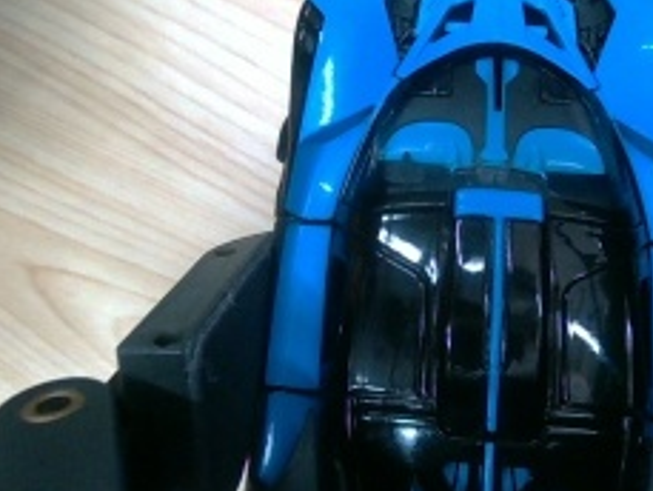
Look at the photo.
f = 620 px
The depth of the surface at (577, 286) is 77 mm.
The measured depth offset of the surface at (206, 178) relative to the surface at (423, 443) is 112 mm.
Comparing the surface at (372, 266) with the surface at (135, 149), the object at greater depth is the surface at (135, 149).
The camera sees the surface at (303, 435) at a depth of 77 mm.
